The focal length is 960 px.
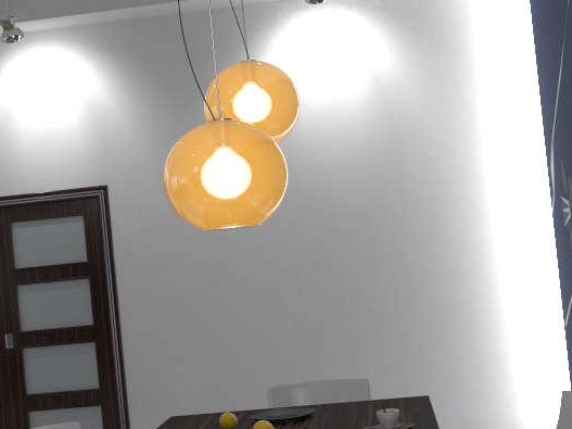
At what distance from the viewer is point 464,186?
6521 mm

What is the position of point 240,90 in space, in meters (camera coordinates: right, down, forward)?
(-0.16, -0.44, 3.43)

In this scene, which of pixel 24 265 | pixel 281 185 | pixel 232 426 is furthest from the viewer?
pixel 24 265

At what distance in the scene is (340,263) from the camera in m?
6.58

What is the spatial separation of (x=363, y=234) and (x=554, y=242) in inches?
50.0

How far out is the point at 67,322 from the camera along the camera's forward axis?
6.80 metres

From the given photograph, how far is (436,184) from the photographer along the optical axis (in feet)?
21.5

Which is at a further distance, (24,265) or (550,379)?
(24,265)

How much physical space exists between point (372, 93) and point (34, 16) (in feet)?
7.75

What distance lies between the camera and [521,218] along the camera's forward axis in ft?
21.2

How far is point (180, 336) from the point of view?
667cm

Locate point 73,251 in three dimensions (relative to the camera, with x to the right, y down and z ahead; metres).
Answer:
(-1.51, 0.26, 6.81)

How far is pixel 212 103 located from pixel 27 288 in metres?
3.81

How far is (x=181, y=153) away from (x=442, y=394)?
14.1 ft

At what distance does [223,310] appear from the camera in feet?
21.8

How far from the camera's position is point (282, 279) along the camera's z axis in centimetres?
662

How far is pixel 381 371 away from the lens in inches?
257

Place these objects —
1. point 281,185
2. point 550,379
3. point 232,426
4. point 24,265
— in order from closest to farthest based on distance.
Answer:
point 281,185 < point 232,426 < point 550,379 < point 24,265

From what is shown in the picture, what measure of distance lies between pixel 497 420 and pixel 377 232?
58.7 inches

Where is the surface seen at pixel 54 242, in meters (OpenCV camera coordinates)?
(-1.65, 0.20, 6.82)

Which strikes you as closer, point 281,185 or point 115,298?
point 281,185

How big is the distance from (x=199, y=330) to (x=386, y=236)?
145 centimetres

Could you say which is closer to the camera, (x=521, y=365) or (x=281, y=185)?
(x=281, y=185)
